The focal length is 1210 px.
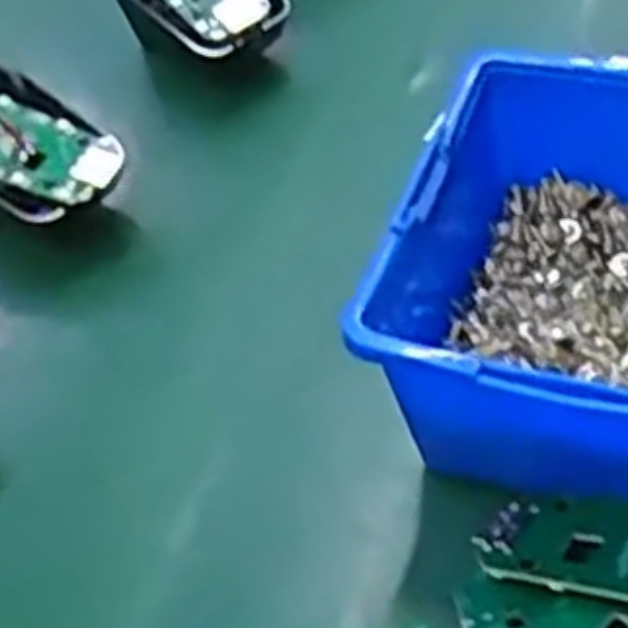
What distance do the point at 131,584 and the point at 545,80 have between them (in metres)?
0.301

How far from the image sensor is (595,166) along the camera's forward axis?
1.089ft

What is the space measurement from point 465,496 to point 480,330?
4.2cm

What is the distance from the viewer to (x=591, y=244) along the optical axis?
33.0 cm

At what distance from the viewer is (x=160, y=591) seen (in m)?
0.529

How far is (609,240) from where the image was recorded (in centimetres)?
33.1

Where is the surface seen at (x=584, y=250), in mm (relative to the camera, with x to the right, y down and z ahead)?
(74, -17, 328)

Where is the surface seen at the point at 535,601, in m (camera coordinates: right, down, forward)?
(0.051, 0.066, 0.272)

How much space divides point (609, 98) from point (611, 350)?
7.2cm

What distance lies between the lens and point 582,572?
265 mm

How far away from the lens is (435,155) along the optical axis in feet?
0.988

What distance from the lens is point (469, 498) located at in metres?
0.298

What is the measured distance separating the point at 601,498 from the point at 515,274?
2.77 inches

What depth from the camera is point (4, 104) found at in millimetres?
413

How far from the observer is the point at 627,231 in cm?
33.1

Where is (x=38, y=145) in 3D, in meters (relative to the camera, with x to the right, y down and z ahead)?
(-0.090, -0.055, 0.411)
